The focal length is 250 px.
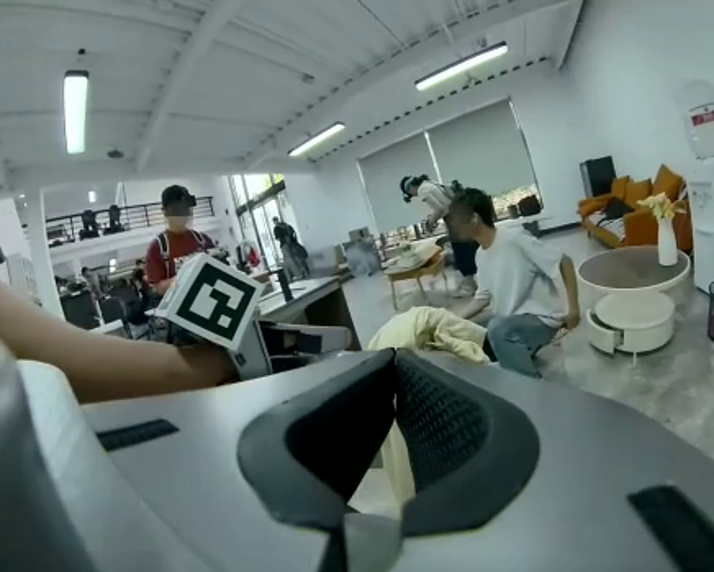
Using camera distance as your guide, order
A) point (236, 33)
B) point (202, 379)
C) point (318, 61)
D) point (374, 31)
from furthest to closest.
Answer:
point (318, 61) → point (374, 31) → point (236, 33) → point (202, 379)

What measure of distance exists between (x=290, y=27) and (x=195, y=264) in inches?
97.86

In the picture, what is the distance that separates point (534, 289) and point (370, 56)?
2809 mm

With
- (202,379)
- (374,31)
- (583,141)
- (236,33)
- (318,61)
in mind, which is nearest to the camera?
(202,379)

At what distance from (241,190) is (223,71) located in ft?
10.53

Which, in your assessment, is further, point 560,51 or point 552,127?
point 552,127

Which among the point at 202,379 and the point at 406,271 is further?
the point at 406,271

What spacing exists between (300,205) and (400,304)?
3915 mm

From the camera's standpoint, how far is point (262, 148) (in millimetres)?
3641

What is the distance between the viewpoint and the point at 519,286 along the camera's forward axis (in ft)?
3.29

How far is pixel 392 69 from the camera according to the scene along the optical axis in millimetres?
2084

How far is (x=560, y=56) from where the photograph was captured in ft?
5.77

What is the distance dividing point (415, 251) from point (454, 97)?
2.96 meters

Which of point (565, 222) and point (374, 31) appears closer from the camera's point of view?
point (374, 31)

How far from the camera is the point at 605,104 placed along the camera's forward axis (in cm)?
148.2

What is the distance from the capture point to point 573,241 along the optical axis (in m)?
2.51

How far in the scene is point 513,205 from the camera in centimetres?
341.2

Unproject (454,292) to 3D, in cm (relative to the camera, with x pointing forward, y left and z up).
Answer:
(264.6, -107.8, -9.8)

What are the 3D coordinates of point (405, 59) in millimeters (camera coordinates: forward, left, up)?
(1956, -438, 2430)

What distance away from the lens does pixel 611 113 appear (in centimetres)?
144.5

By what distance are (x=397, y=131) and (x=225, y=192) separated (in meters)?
3.79

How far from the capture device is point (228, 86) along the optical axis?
199.8cm

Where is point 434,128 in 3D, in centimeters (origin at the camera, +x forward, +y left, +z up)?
(365.7, -132.6, 277.4)
